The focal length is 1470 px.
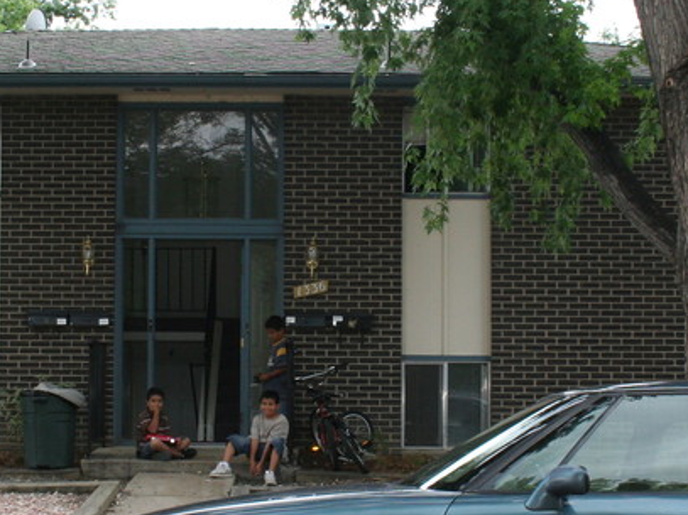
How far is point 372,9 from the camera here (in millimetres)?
12811

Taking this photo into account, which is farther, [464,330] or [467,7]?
[464,330]

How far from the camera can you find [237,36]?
19643 mm

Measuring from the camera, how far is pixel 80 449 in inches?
621

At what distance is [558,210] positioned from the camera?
13.2m

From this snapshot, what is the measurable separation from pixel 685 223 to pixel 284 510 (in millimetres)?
4169

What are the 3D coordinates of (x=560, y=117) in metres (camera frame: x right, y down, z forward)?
(1.64, -1.06, 11.37)

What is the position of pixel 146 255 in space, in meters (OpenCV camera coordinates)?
(-2.29, -0.02, 16.96)

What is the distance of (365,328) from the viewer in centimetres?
1611

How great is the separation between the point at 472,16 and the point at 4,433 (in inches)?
302

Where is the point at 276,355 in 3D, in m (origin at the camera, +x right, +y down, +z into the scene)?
(-0.69, 1.00, 15.04)

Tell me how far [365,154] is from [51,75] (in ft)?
11.6

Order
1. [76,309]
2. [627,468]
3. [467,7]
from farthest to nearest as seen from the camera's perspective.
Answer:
[76,309] > [467,7] > [627,468]

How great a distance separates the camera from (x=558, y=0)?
11.3 meters

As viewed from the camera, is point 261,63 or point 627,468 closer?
point 627,468

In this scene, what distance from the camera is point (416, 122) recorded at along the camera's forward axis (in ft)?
39.6

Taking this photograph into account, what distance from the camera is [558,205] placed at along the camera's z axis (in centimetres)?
1338

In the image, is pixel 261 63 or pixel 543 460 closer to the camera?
pixel 543 460

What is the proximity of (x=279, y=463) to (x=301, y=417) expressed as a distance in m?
1.99

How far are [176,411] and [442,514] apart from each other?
11416mm

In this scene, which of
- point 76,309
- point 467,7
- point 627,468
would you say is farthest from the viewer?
point 76,309

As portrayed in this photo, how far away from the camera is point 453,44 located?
36.8 feet

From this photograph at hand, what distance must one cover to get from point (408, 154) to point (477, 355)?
2.43m
